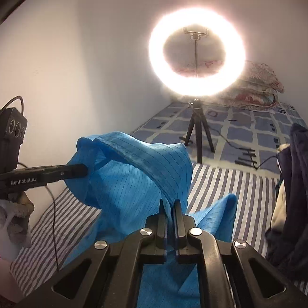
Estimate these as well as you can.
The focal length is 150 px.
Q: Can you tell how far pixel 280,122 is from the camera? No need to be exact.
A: Around 611 mm
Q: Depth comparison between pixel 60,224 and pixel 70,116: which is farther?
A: Pixel 70,116
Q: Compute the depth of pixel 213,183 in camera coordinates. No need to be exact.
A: Around 376 mm
